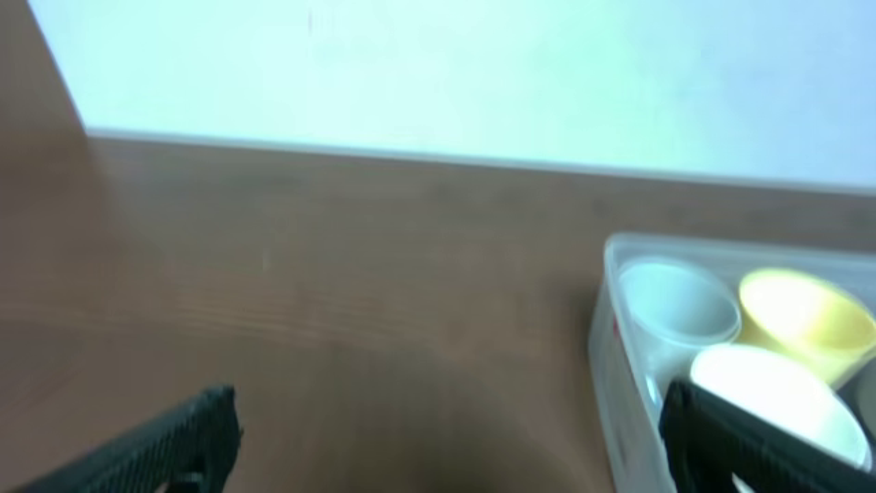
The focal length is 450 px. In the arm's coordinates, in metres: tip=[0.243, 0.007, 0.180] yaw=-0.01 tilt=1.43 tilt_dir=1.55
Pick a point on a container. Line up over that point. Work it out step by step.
Container: pixel (728, 259)
Where the gripper would land: below the picture
Gap right in the picture ≈ 0.212 m
Gap up in the picture ≈ 0.197 m
Picture right, in the arm's axes = (cos(yaw), sin(yaw)) = (cos(-0.01), sin(-0.01)) = (1.000, -0.010)
Picture up, in the arm's axes = (-sin(yaw), cos(yaw)) = (0.010, 1.000)
Move = gap right * picture right + gap up * picture up = 0.212 * (1.000, -0.010) + 0.197 * (0.010, 1.000) = (0.214, 0.195) m
New position = tip + move = (0.243, 0.007) + (0.214, 0.195) = (0.457, 0.202) m
Length of the move = sqrt(0.214^2 + 0.195^2) = 0.290 m
Lined up before moving (within 0.02 m)? 0.290 >= 0.02, so no
